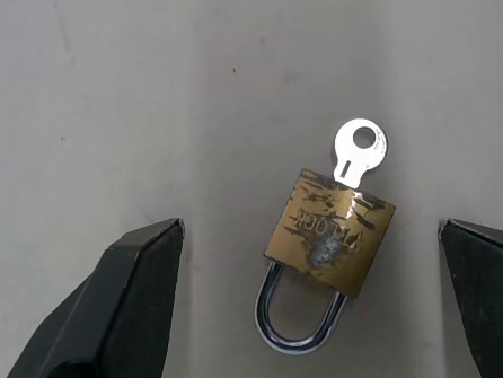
[request] If the robot kept only the left half of the image, would the inserted key at (359, 150) still be visible?
[1] yes
[2] no
[reply] 2
[request] If objects in the photo were listed from top to bottom, which of the brass padlock at (327, 237) or the inserted key at (359, 150) would come later?
[1] the brass padlock
[2] the inserted key
[reply] 1
[request] Does moving the brass padlock at (327, 237) to the image centre require increasing its x-coordinate?
[1] no
[2] yes
[reply] 1
